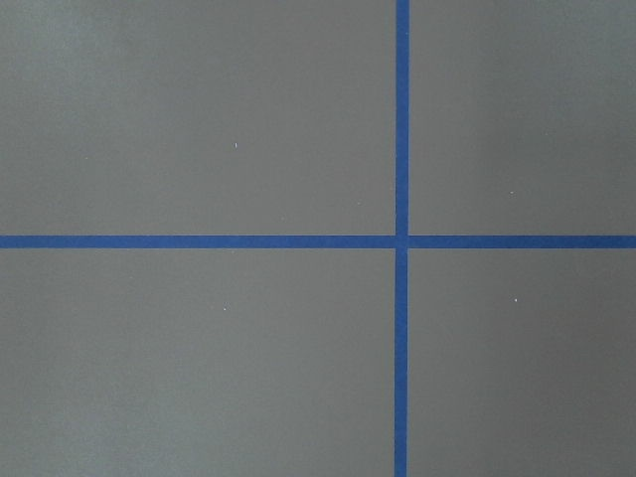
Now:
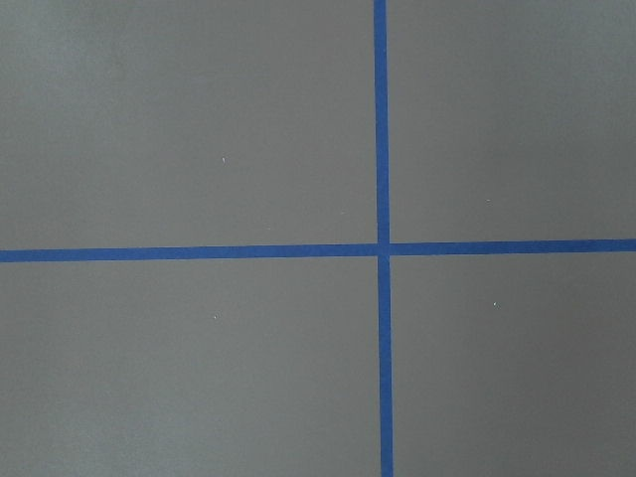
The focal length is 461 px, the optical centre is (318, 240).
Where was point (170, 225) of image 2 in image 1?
[179, 212]
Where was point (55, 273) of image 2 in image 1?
[58, 261]
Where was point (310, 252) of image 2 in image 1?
[325, 244]
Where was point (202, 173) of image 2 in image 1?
[213, 159]
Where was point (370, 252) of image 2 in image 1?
[387, 245]
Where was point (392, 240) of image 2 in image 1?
[410, 233]
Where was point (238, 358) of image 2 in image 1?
[248, 351]
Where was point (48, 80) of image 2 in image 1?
[52, 58]
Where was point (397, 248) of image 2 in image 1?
[415, 241]
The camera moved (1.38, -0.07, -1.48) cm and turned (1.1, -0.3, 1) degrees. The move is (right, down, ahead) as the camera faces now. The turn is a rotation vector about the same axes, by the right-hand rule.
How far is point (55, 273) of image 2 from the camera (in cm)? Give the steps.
In image 1: (58, 261)
Lens distortion: small
Corrected for the turn = (58, 261) rotated by (-1.1, 0.3, -1) degrees = (61, 274)
Parallax in x = 61 - 55 = 6 px, too small to triangulate
Depth by eye: about 38.9 cm
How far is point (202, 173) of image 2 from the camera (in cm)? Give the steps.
In image 1: (213, 159)
Lens distortion: small
Corrected for the turn = (213, 159) rotated by (-1.1, 0.3, -1) degrees = (215, 170)
Parallax in x = 215 - 202 = 13 px
Pixels from centre = 215 - 318 = -103 px
Depth = (focal length * move right - pixels from centre * move ahead) / parallax = (461 * 1.38 - (-103) * (-1.48)) / 13 = (636.18 - 152.44) / 13 = 483.74 / 13 = 37.2 cm
